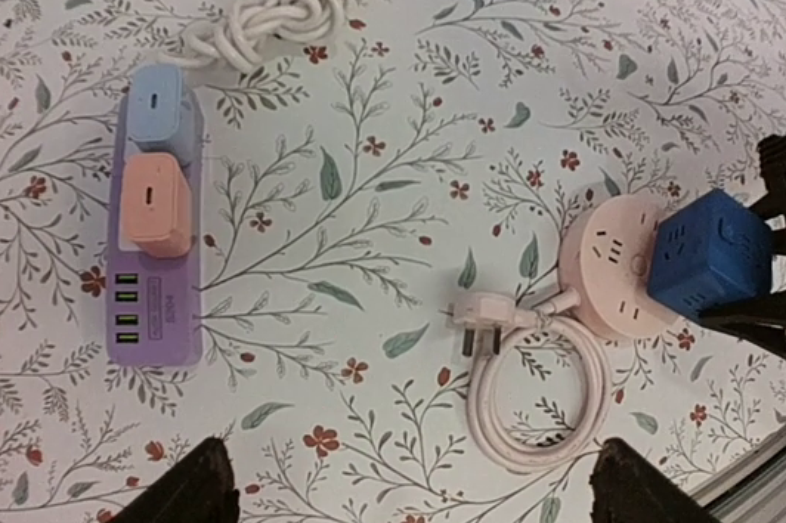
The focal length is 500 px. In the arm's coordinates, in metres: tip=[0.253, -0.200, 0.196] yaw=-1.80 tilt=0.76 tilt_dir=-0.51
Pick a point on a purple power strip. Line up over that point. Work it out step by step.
Purple power strip: at (152, 300)
Where the gripper would land: (325, 396)
Error right in the image ≈ -0.096 m
Error up in the image ≈ 0.045 m
Image right, in the arm's axes = (cos(yaw), sin(yaw)) = (cos(-1.80), sin(-1.80)) = (-0.227, -0.974)
Image up, in the arm's axes = (-sin(yaw), cos(yaw)) = (0.974, -0.227)
Move = error right × image right + error up × image up = -0.096 × (-0.227, -0.974) + 0.045 × (0.974, -0.227) = (0.066, 0.083) m
Target = tip + move = (0.253, -0.200) + (0.066, 0.083) = (0.319, -0.117) m
Distance to move = √(0.066² + 0.083²) = 0.106 m
Lined up before the move (within 0.02 m)? 0.106 ≥ 0.02, so no
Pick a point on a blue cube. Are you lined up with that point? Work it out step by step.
Blue cube: at (714, 253)
Where the gripper would land: (325, 396)
Error right in the image ≈ 0.203 m
Error up in the image ≈ 0.073 m
Image right, in the arm's axes = (cos(yaw), sin(yaw)) = (cos(-1.80), sin(-1.80)) = (-0.227, -0.974)
Image up, in the arm's axes = (-sin(yaw), cos(yaw)) = (0.974, -0.227)
Move = error right × image right + error up × image up = 0.203 × (-0.227, -0.974) + 0.073 × (0.974, -0.227) = (0.025, -0.214) m
Target = tip + move = (0.253, -0.200) + (0.025, -0.214) = (0.278, -0.414) m
Distance to move = √(0.025² + (-0.214)²) = 0.215 m
Lined up (within 0.02 m)? 0.215 ≥ 0.02, so no
